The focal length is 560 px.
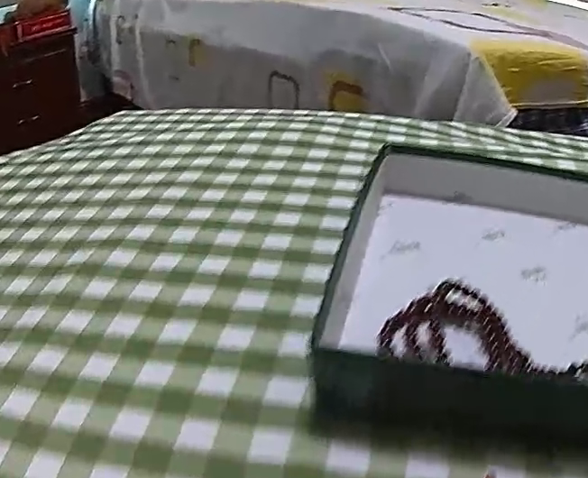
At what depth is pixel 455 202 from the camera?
14.25 inches

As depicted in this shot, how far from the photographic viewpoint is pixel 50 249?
1.097 feet

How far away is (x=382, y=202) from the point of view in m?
0.362

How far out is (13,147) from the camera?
1971 millimetres

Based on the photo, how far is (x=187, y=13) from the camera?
130.7cm

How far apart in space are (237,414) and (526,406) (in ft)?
0.359

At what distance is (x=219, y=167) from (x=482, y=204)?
7.78 inches

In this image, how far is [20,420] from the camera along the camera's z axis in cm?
20.7

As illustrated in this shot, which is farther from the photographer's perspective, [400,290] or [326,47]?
[326,47]

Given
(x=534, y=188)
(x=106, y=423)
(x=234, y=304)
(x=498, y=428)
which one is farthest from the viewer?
(x=534, y=188)

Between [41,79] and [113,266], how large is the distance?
1942 mm

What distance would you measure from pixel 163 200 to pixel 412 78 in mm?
426

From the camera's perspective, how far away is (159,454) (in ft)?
0.628

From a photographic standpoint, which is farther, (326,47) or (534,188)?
(326,47)

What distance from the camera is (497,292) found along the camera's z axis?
272 mm

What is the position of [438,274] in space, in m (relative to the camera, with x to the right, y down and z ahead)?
(0.077, 0.018, 0.287)

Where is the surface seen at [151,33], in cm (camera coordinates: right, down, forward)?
(-42.6, -61.4, 151.4)

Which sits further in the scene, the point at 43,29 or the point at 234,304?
the point at 43,29

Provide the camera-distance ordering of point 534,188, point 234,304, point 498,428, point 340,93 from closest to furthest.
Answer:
1. point 498,428
2. point 234,304
3. point 534,188
4. point 340,93

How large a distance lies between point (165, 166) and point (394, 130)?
0.210 m

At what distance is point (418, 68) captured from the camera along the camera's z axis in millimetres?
678

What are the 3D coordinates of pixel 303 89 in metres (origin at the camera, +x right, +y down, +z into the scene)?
(0.010, -0.250, 0.903)

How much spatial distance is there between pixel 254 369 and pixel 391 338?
0.201ft
